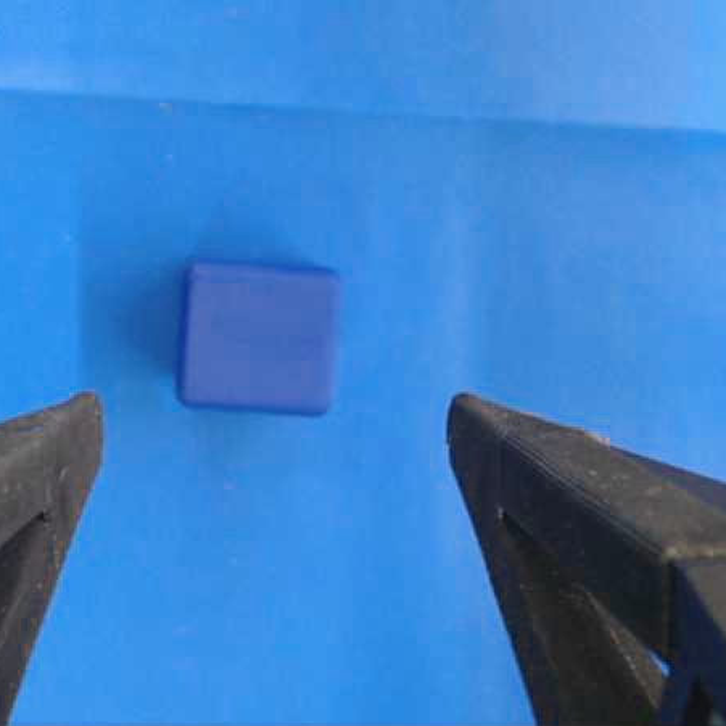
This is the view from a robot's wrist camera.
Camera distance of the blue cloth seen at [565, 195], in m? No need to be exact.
About 0.30 m.
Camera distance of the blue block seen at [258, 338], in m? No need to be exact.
About 0.26 m.
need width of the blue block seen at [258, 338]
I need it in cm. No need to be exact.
4 cm, roughly.
